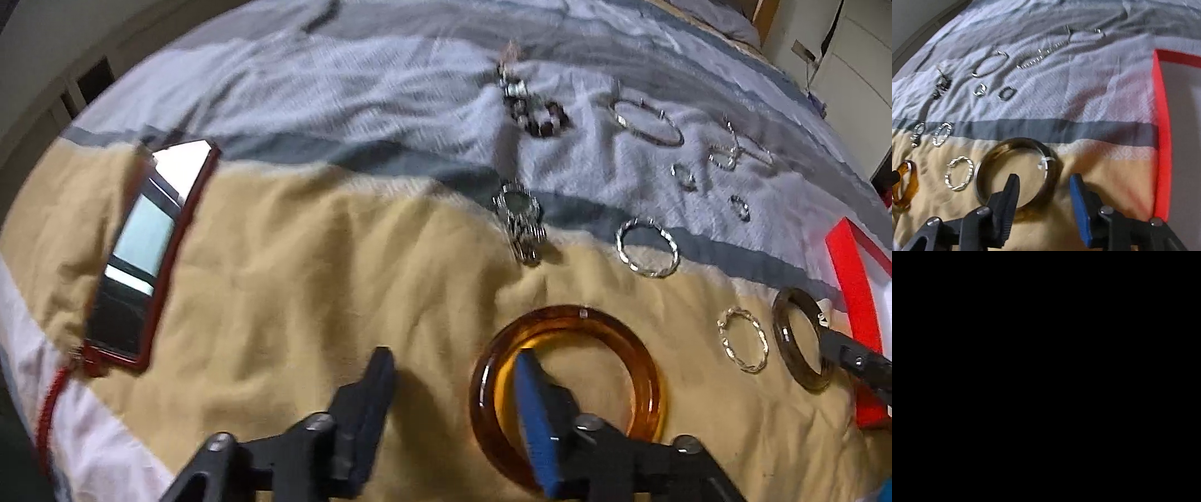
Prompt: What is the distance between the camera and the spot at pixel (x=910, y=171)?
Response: ~17.5 centimetres

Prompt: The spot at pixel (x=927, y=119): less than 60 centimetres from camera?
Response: yes

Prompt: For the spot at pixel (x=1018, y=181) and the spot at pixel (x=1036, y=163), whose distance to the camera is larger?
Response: the spot at pixel (x=1036, y=163)

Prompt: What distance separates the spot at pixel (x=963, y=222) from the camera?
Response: ~6.2 centimetres

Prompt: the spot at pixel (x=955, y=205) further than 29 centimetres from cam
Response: no

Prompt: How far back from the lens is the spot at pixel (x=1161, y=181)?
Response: ~9.7 centimetres

